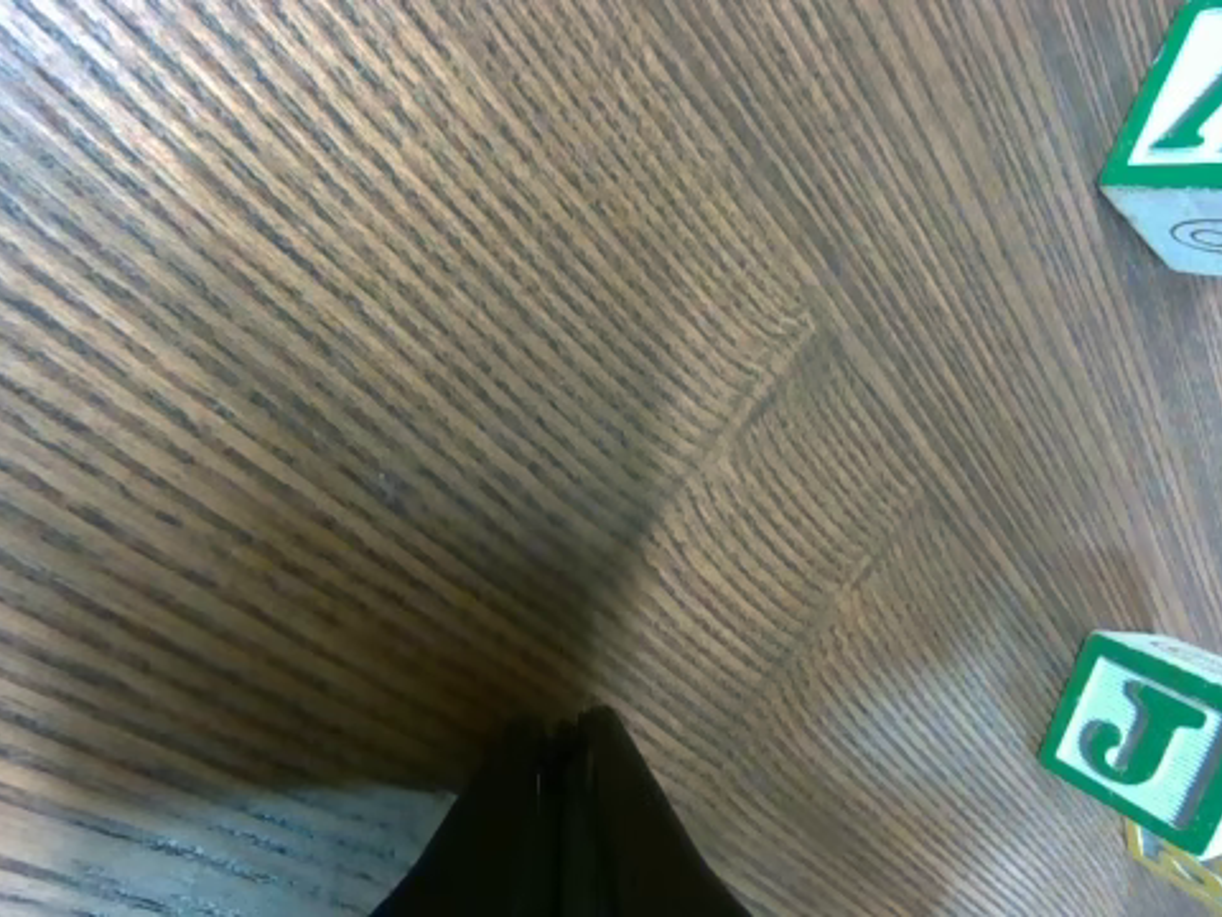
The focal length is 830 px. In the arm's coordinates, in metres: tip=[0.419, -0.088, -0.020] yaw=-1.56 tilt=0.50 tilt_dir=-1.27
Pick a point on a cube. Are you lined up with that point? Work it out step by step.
Cube: pixel (1182, 737)
Where the gripper would land: (542, 737)
Gap right in the picture: about 0.117 m
Gap up in the picture: about -0.028 m
Picture right, in the arm's axes = (cos(yaw), sin(yaw)) = (cos(-1.56), sin(-1.56)) = (0.011, -1.000)
Picture up, in the arm's axes = (-sin(yaw), cos(yaw)) = (1.000, 0.011)
Move = gap right * picture right + gap up * picture up = 0.117 * (0.011, -1.000) + (-0.028) * (1.000, 0.011) = (-0.027, -0.117) m
New position = tip + move = (0.419, -0.088) + (-0.027, -0.117) = (0.392, -0.205) m
Distance to move = sqrt((-0.027)^2 + (-0.117)^2) = 0.120 m
Lined up (within 0.02 m)? 0.120 >= 0.02, so no
